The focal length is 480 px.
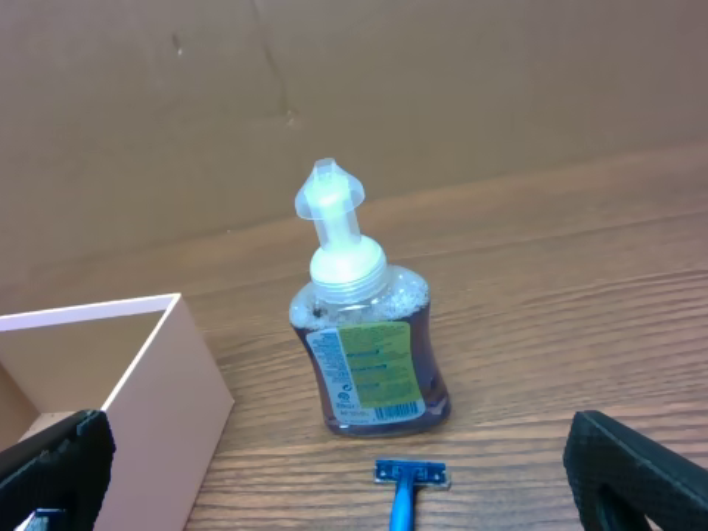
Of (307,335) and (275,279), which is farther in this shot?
(275,279)

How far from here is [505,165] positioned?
23.31 inches

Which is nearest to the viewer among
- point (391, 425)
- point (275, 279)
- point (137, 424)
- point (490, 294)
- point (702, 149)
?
point (137, 424)

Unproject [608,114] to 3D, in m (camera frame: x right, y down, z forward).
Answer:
(0.290, -0.173, 0.557)

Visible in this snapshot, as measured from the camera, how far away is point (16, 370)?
367 millimetres

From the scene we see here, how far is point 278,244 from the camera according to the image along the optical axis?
57.9cm

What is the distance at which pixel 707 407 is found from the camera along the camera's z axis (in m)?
0.28

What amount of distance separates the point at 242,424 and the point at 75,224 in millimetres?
472

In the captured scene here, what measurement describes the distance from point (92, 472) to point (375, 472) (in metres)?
0.22

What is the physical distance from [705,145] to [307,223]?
0.46m

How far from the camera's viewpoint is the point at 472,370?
0.34 meters

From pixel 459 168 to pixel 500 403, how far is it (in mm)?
354

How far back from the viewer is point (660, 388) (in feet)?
0.97

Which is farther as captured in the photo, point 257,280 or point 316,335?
point 257,280

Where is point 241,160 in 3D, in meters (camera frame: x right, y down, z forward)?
(-0.143, -0.133, 0.598)

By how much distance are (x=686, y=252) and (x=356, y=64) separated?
1.213 feet

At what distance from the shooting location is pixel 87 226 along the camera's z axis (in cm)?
65.5

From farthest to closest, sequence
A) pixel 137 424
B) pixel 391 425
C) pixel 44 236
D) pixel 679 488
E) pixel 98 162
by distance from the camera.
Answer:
pixel 44 236 > pixel 98 162 > pixel 391 425 > pixel 137 424 > pixel 679 488

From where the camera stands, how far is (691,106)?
0.55 m

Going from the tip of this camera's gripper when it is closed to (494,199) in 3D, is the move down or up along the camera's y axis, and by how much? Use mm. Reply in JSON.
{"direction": "up", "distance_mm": 109}

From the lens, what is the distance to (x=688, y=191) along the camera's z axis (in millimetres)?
476

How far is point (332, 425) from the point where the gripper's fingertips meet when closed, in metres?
0.23

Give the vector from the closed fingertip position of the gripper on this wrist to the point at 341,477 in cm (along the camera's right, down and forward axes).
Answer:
(-0.3, 9.4, 19.5)

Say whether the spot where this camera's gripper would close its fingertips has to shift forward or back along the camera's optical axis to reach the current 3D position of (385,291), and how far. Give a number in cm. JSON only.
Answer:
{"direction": "forward", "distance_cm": 16.9}

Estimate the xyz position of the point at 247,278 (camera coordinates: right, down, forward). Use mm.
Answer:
(-118, 14, 524)

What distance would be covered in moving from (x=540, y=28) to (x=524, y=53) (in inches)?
1.09

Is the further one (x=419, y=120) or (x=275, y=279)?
(x=419, y=120)
